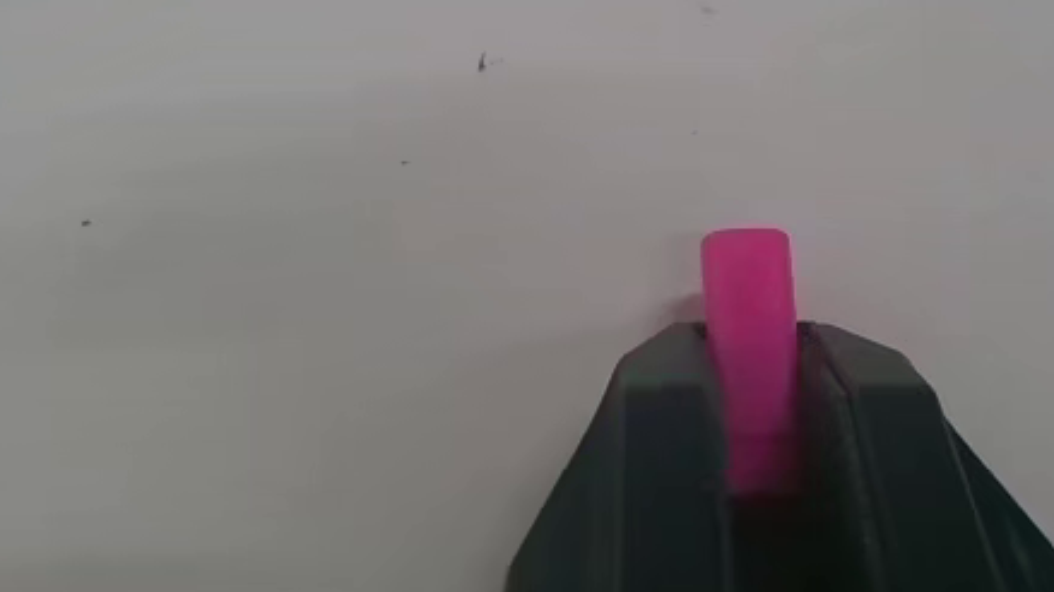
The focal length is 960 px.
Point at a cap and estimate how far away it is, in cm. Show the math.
Location: (751, 333)
Opposite edges: (744, 230), (759, 495)
Size in pixels = √((759 - 744)² + (495 - 230)²) = 265 px
Real size ≈ 2.6 cm
Distance = focal length × real size / size in pixels = 960 × 2.6 / 265 = 9.4 cm
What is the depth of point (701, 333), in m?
0.094
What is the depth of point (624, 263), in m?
0.113
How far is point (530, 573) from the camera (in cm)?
6.7
